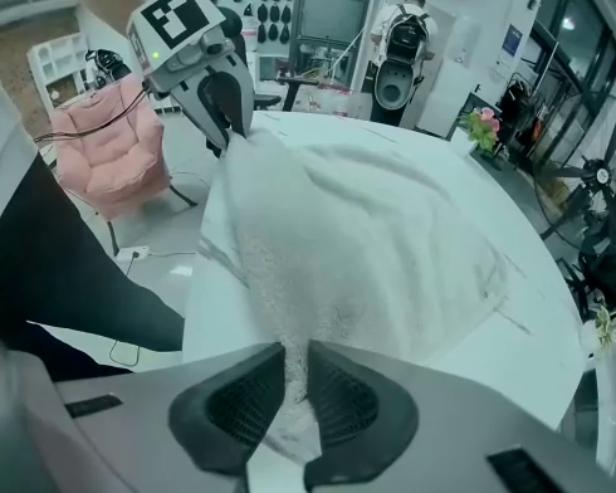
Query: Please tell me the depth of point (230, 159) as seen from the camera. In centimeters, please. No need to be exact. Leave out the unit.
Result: 21
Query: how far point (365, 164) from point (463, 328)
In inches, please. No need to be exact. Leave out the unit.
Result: 10
